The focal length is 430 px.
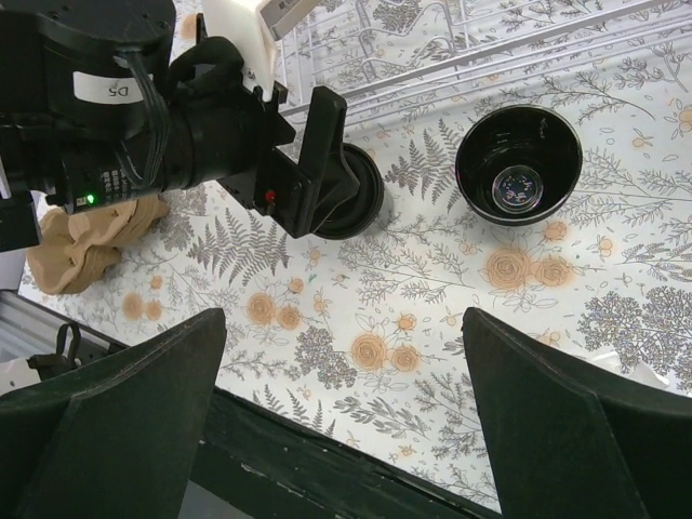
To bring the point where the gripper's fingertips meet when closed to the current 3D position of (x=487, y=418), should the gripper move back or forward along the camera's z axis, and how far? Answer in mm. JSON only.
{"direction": "back", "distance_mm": 26}

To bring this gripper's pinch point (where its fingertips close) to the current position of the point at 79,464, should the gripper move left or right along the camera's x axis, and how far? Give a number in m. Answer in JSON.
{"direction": "left", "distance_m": 0.043}

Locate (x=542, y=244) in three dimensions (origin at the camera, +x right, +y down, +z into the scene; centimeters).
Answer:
(19.1, -1.9, 41.2)

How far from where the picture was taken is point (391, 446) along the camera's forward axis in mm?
456

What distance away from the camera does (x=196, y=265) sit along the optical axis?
0.57 m

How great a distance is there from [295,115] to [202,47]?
293mm

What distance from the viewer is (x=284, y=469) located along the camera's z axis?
503 millimetres

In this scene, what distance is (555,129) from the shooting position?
31.6 cm

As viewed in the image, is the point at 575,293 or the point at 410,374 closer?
the point at 575,293

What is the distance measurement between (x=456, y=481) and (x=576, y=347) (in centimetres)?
18.0

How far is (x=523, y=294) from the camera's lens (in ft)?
1.36

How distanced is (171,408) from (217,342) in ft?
0.12

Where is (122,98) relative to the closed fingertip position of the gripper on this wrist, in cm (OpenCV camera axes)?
(-9.3, -8.9, 2.8)

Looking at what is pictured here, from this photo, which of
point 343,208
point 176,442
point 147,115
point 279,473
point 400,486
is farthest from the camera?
point 279,473

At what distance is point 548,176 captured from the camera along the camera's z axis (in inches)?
14.54

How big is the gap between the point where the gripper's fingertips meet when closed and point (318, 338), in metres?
0.35

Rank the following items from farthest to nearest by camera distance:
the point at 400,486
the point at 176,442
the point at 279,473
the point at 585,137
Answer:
1. the point at 279,473
2. the point at 400,486
3. the point at 585,137
4. the point at 176,442

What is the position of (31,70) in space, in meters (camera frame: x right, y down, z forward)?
(-0.121, -0.074, 0.161)

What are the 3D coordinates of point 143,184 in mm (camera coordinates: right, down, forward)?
(-108, -42, 223)

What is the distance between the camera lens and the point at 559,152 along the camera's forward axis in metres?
0.33

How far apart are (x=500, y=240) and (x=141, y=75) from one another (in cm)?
35.4

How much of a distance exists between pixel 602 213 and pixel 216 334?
386mm

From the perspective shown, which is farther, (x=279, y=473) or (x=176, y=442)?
(x=279, y=473)

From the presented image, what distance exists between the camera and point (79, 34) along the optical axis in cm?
15.0

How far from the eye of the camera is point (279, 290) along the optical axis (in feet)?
1.70

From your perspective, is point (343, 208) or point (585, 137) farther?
point (585, 137)

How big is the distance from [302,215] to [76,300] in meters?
0.54
